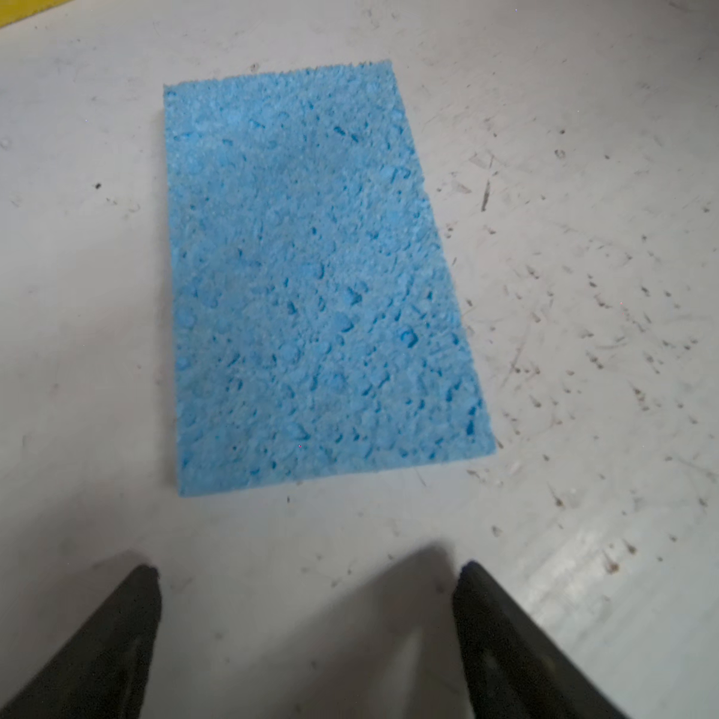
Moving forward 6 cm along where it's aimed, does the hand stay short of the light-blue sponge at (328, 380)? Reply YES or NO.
NO

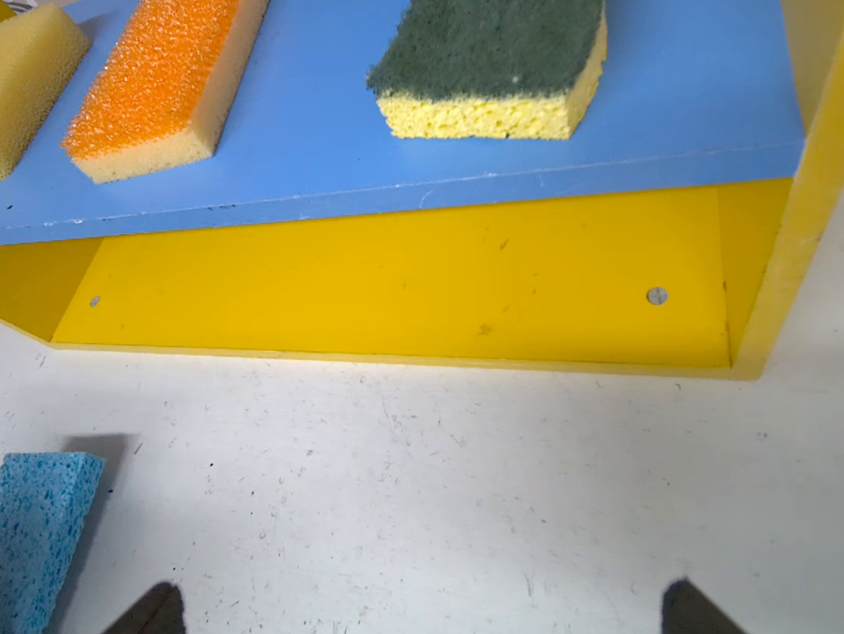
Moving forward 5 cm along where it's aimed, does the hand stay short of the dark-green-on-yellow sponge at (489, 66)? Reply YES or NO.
YES

